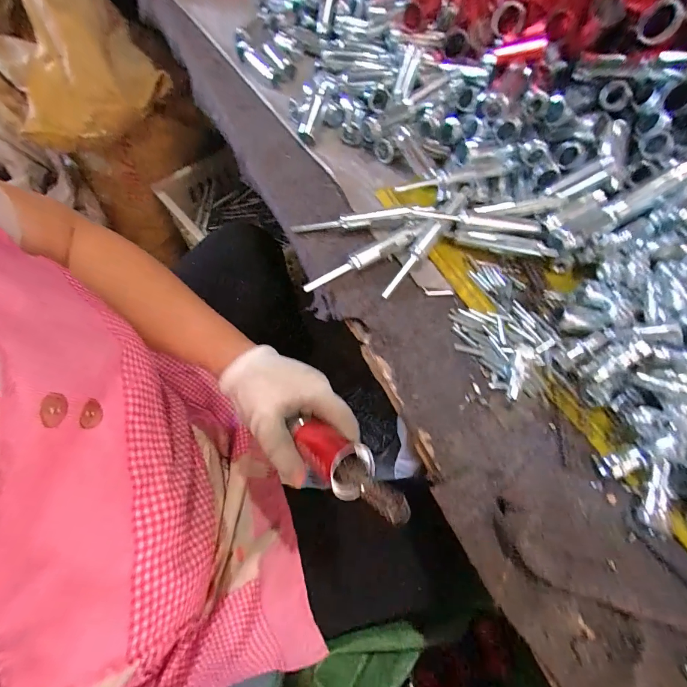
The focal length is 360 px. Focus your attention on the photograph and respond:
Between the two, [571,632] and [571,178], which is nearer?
[571,632]

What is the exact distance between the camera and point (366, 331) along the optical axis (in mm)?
352

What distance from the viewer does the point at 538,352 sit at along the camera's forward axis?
1.105 ft

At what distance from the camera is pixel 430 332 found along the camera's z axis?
35.3 centimetres

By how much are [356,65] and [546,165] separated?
277 mm

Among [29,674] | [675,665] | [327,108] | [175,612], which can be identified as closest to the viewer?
[29,674]

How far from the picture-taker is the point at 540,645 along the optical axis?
0.246 m

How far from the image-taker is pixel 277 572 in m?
0.362

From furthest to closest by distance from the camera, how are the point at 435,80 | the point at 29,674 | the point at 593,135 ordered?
the point at 435,80 → the point at 593,135 → the point at 29,674

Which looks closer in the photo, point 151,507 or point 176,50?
point 151,507

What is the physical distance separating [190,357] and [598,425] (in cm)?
35.7

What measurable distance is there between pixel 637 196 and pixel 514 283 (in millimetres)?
148

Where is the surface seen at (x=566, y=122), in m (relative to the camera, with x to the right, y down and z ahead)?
(0.246, -0.243, 0.394)

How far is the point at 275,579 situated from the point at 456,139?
537 mm

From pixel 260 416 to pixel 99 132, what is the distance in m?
0.696

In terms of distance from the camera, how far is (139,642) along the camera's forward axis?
193 millimetres

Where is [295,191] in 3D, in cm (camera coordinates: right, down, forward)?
(-6.0, -19.0, 44.7)

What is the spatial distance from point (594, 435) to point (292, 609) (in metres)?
0.334

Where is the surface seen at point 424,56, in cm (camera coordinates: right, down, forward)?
(10.2, -36.2, 44.9)

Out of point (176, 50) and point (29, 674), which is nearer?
point (29, 674)

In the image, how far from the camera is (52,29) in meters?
0.610

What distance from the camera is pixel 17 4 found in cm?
68.2

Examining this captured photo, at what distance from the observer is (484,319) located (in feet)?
1.173
